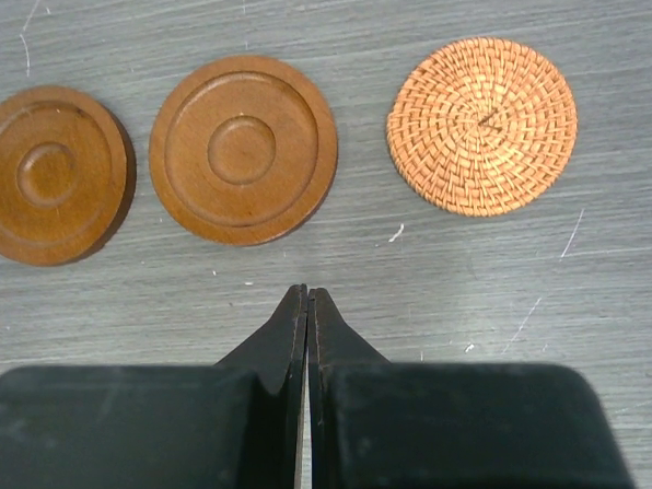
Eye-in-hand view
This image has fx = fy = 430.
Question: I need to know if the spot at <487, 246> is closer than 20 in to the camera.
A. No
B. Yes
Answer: B.

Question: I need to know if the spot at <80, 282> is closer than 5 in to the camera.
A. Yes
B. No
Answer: B.

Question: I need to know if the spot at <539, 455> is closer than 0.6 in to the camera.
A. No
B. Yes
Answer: A.

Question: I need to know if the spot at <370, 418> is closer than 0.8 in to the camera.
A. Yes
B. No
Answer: B.

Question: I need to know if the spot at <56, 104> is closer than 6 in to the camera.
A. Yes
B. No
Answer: B.

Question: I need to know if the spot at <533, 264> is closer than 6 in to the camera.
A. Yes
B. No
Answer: B.

